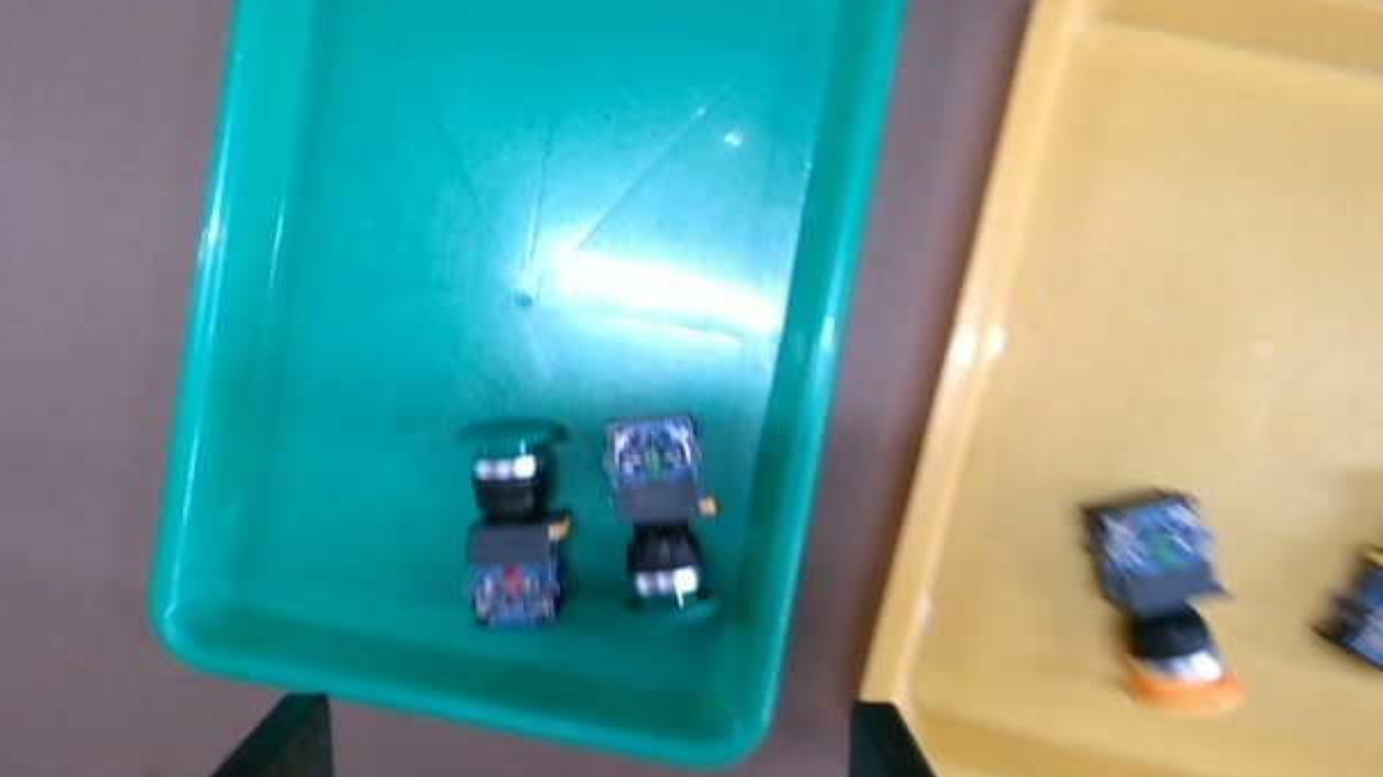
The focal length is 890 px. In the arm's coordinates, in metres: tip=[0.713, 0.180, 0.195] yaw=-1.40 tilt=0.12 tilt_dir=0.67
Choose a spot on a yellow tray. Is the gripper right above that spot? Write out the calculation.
Yellow tray: at (1155, 261)
Going straight down, the gripper lands at: (650, 553)
Gap right in the image ~ 0.199 m
Gap up in the image ~ 0.109 m
Image right, in the arm's axes = (cos(yaw), sin(yaw)) = (cos(-1.40), sin(-1.40)) = (0.170, -0.985)
Image up, in the arm's axes = (-sin(yaw), cos(yaw)) = (0.985, 0.170)
Move = gap right * image right + gap up * image up = 0.199 * (0.170, -0.985) + 0.109 * (0.985, 0.170) = (0.141, -0.177) m
Target = tip + move = (0.713, 0.180) + (0.141, -0.177) = (0.854, 0.003) m
Distance to move = sqrt(0.141**2 + (-0.177)**2) = 0.226 m
Lined up (within 0.02 m)? 0.226 >= 0.02, so no
